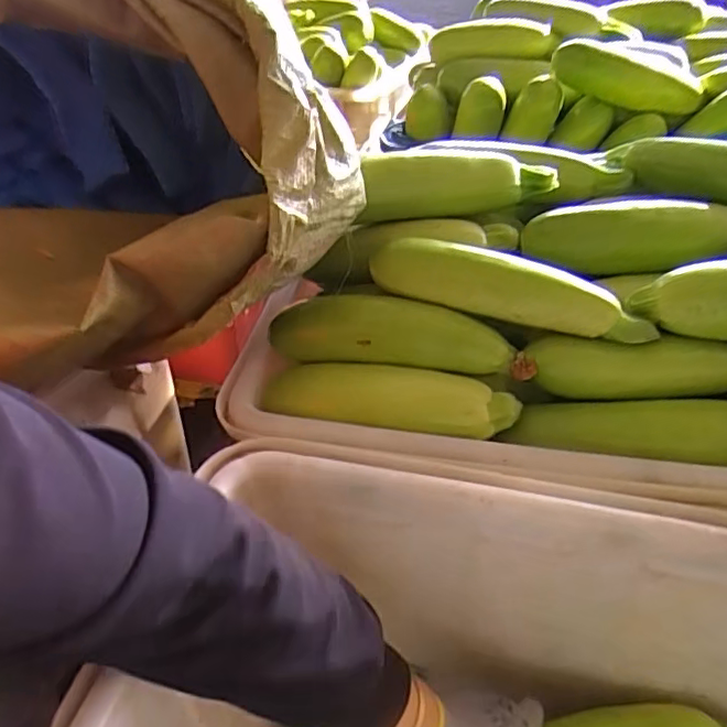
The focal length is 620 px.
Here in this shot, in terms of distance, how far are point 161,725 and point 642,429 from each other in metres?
0.398

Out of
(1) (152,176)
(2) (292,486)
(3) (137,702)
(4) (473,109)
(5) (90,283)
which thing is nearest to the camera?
(3) (137,702)

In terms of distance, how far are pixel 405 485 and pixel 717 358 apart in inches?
10.75

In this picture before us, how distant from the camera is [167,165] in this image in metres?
0.613

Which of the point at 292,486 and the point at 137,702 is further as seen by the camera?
the point at 292,486

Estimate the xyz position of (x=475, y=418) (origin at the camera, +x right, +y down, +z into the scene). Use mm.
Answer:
(89, 43, 497)

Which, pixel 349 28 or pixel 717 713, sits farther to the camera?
pixel 349 28

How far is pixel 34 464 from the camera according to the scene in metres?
0.224

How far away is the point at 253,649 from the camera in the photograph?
13.05 inches

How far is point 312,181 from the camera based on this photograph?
1.520 feet

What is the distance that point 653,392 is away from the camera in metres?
0.505

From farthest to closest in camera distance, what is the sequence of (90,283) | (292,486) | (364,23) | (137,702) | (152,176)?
(364,23) → (152,176) → (90,283) → (292,486) → (137,702)

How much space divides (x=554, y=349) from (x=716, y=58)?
2.244ft

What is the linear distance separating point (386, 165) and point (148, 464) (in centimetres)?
37.3

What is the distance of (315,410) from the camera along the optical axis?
525 mm

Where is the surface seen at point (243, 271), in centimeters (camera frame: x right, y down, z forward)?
(-8.9, -6.8, 46.2)

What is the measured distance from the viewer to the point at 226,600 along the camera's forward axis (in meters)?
0.318

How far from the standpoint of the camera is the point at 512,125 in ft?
2.835

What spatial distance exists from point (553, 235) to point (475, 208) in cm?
8.1

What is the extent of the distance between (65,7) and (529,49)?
0.686 metres

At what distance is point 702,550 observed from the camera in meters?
0.404

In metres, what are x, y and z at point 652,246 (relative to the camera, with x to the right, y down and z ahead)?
(0.256, -0.104, 0.552)
